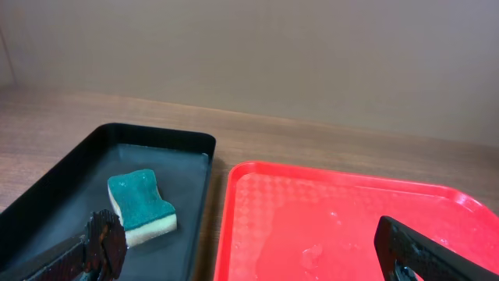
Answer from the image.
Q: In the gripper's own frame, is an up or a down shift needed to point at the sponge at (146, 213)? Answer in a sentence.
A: In gripper coordinates, the vertical direction toward the sponge at (146, 213) is down.
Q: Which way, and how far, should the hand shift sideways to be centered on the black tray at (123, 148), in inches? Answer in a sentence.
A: Centering the tool tip on the black tray at (123, 148) calls for a sideways translation of 8.1 inches left.
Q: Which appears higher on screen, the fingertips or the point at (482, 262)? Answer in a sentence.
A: In the picture, the fingertips appear higher than the point at (482, 262).
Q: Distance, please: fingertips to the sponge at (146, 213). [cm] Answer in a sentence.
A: The sponge at (146, 213) sits 20.7 centimeters from the gripper's fingertips.
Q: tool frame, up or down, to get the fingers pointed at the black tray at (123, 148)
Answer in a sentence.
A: To aim directly at the black tray at (123, 148), the end effector must shift, in its own frame, down.
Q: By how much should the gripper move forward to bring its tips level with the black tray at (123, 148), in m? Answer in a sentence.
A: Along the tool axis, the black tray at (123, 148) sits beyond the tool tip by 0.291 meters.
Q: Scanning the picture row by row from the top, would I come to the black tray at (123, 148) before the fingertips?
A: Yes.
